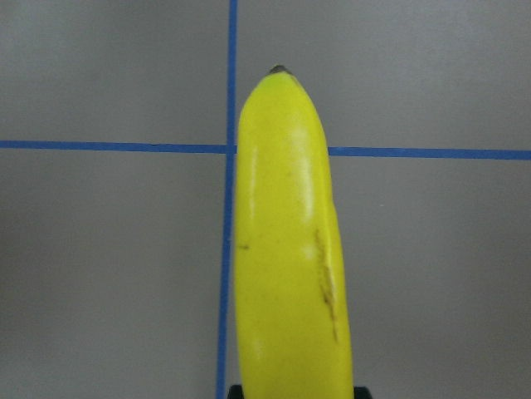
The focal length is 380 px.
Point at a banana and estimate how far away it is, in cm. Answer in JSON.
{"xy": [292, 316], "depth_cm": 12.1}
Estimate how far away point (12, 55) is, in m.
0.508
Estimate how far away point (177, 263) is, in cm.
45.0
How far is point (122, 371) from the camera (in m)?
0.453
